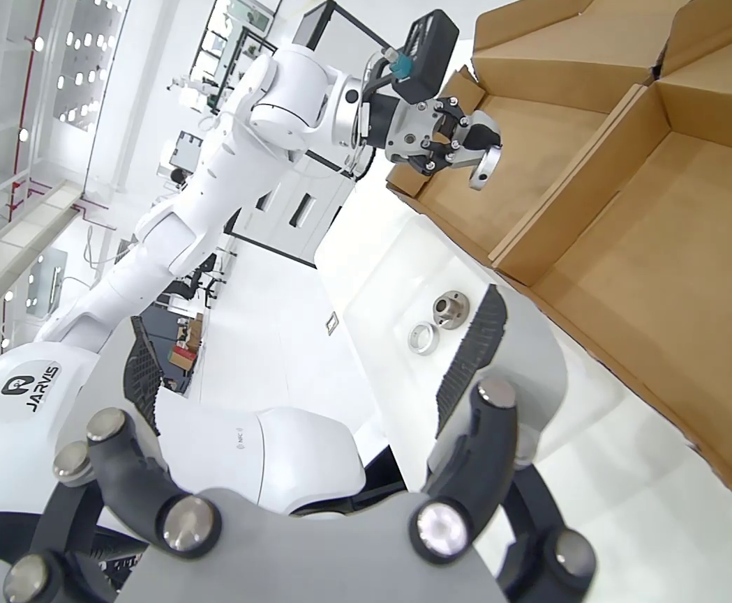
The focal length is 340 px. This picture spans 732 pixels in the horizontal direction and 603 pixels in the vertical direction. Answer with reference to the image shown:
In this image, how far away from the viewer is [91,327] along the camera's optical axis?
467 millimetres

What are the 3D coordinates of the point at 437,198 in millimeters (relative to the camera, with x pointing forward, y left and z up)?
(596, -114, 178)

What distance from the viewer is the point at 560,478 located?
330 millimetres

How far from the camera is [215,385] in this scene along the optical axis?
3862 mm

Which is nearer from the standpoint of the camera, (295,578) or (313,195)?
(295,578)

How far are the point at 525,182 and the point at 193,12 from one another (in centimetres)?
658.0

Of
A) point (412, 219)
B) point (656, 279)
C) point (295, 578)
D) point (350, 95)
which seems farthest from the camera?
point (412, 219)

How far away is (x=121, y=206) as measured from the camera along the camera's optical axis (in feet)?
17.73

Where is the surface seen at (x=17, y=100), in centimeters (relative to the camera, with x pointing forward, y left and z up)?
(382.9, 496.4, 289.6)

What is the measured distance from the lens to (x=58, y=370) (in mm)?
374

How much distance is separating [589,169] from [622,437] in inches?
9.76

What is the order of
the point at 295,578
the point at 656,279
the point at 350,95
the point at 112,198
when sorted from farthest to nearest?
the point at 112,198 > the point at 350,95 > the point at 656,279 > the point at 295,578

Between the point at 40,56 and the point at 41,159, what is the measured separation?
1640 mm

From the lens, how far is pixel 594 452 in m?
0.32

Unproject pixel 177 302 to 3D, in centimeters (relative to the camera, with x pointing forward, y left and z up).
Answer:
(469.2, 289.9, -2.5)

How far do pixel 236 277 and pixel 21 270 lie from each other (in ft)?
10.54

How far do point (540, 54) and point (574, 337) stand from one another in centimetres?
37.6

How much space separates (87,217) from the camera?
5157 mm

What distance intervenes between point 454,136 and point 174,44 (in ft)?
21.50

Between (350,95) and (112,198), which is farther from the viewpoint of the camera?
(112,198)

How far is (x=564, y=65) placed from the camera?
39.7 centimetres

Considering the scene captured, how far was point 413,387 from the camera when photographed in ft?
1.68

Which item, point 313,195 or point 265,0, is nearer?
point 313,195
